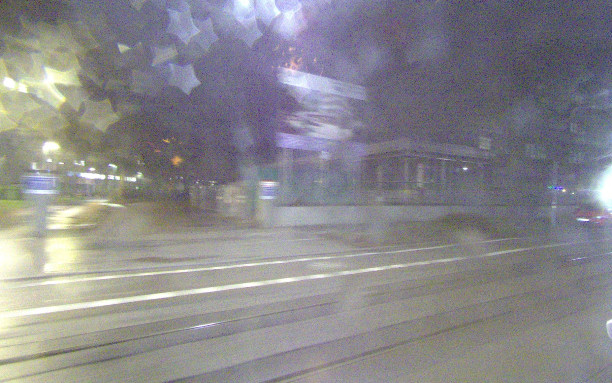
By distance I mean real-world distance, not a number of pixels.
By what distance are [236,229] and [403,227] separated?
649cm

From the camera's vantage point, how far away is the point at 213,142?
4032cm

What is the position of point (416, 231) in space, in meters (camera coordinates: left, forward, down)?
(-4.22, 12.36, 1.47)

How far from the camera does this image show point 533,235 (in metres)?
12.4

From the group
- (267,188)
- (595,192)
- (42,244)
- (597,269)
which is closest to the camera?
(597,269)

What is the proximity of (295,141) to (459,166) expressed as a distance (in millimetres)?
25867

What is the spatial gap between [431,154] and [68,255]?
83.1 feet

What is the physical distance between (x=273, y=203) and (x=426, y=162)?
22.7 metres

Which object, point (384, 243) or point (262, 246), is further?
point (384, 243)

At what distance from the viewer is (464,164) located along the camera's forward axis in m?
35.0

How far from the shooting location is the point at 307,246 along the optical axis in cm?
959

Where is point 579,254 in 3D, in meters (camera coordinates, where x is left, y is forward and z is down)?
(-6.83, 8.06, 1.51)

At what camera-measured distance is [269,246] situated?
30.9 feet

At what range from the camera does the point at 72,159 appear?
46137mm

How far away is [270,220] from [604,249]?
1084 cm

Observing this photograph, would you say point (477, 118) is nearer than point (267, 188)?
No

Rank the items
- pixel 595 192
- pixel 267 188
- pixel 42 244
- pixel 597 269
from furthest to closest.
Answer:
pixel 595 192 > pixel 267 188 > pixel 42 244 > pixel 597 269

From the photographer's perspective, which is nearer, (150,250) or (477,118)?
(150,250)

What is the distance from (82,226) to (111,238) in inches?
93.5

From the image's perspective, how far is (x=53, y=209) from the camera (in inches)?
400

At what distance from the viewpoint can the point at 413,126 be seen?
107ft

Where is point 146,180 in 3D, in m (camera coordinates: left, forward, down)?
(27.47, 56.23, -1.81)

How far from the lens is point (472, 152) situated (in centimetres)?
3105
